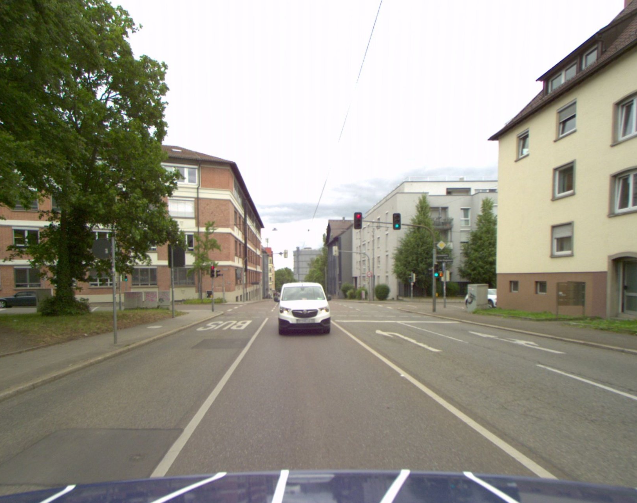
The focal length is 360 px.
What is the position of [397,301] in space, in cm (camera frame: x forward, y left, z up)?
(3982, -843, -567)

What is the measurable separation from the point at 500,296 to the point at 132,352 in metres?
22.3

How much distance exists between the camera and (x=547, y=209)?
20180 mm

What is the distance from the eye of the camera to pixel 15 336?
9462 millimetres

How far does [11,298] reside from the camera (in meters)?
26.8

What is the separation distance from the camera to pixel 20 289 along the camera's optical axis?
3077 cm

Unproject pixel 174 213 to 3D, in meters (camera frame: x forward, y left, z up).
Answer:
(37.67, 15.63, 3.96)

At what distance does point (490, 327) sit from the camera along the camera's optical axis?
611 inches

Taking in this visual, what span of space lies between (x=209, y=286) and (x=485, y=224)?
31.0 m

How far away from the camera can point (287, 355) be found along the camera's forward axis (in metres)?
8.77

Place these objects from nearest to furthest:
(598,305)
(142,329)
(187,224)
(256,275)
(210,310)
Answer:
1. (142,329)
2. (598,305)
3. (210,310)
4. (187,224)
5. (256,275)

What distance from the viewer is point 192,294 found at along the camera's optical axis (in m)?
37.6

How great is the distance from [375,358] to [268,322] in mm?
9805

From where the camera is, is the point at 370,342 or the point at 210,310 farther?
the point at 210,310

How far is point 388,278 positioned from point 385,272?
1.14 meters

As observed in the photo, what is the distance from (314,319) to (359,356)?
385 centimetres

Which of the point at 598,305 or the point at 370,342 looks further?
the point at 598,305

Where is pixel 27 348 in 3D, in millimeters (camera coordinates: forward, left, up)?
(8429, 7652, -2511)

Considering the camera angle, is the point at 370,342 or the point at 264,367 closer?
the point at 264,367

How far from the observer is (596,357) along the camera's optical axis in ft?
30.8

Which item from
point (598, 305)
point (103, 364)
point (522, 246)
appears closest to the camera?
point (103, 364)

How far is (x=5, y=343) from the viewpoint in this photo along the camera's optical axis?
872cm

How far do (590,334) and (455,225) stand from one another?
34.6 metres
